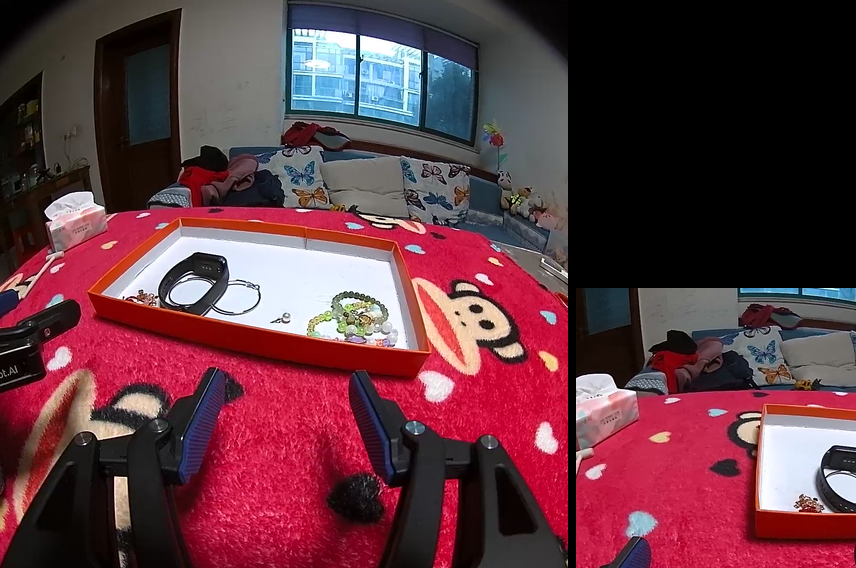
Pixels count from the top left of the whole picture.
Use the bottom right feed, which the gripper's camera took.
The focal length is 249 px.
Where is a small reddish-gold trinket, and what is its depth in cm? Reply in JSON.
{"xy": [807, 504], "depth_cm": 21.0}
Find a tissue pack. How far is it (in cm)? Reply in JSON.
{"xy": [597, 413], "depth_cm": 29.5}
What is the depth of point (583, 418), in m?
0.276
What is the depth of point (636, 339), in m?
1.676
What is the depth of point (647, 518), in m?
0.203
